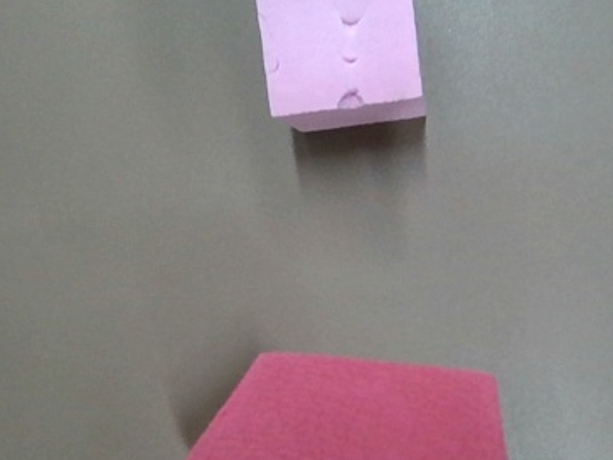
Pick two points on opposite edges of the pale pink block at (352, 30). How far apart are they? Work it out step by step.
True size ≈ 5.9 cm
Edges: (262, 41), (415, 23)
Size in the image = √((415 - 262)² + (41 - 23)²) = 154 px
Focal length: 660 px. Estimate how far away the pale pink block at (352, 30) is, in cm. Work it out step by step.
Depth = focal length × true size / size in the image = 660 × 5.9 / 154 = 25.3 cm
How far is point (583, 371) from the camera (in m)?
0.326
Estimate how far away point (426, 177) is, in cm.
31.4
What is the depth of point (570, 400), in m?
0.329
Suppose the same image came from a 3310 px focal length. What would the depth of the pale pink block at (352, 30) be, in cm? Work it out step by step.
Depth = focal length × true size / size in the image = 3310 × 5.9 / 154 = 126.8 cm
